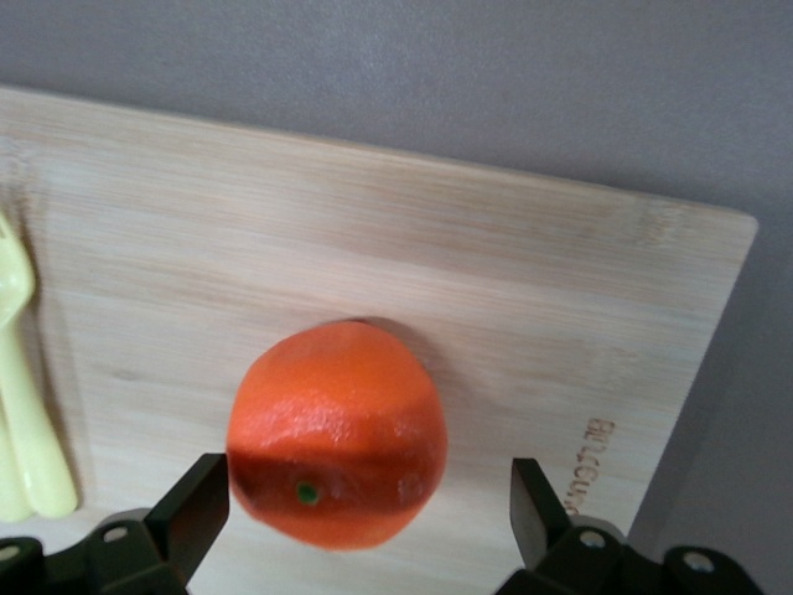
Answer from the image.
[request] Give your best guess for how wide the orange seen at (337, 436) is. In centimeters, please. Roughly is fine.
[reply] I'd say 7 centimeters.
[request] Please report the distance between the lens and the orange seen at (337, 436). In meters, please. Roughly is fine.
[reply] About 0.14 meters.
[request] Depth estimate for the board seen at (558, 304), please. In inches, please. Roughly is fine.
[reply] The camera is 7 inches from the board seen at (558, 304).
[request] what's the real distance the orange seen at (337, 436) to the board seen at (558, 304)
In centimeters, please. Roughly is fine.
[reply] Roughly 9 centimeters.
